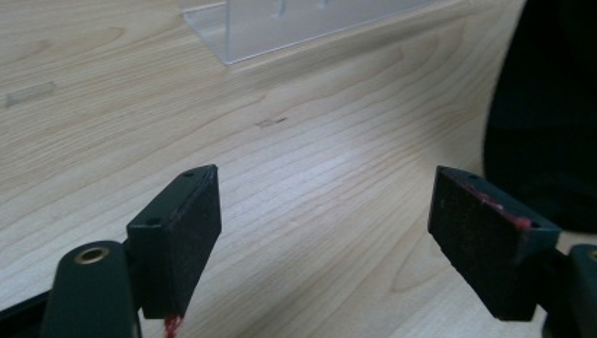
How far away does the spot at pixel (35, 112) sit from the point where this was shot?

0.16 metres

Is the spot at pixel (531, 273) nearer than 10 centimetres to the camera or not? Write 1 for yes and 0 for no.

1

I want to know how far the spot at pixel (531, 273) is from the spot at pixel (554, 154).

0.14 metres

